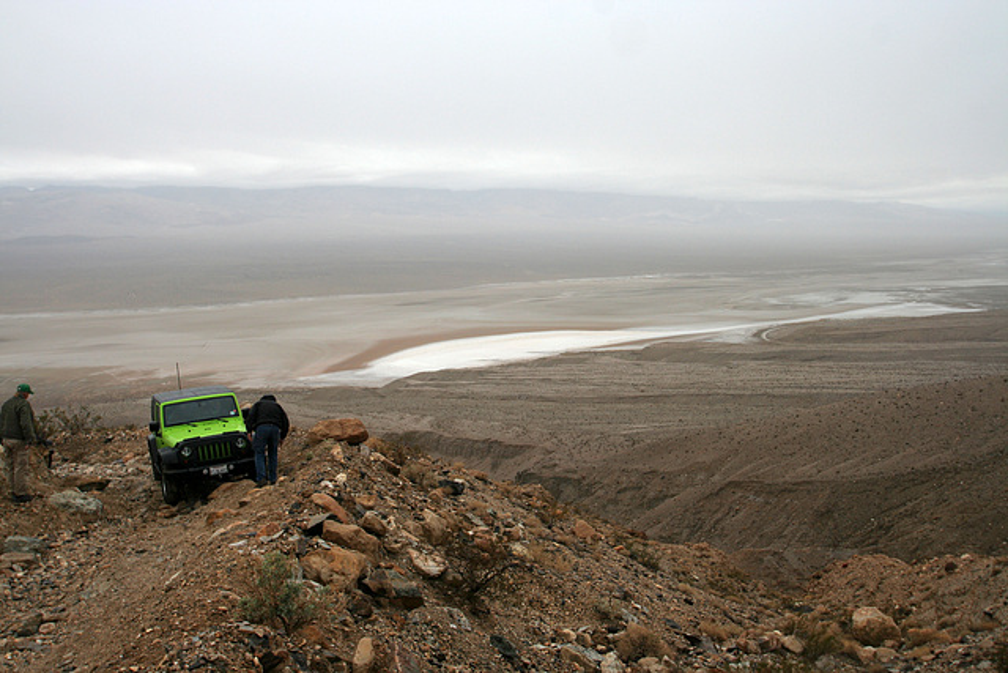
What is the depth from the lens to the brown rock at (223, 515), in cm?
810.9
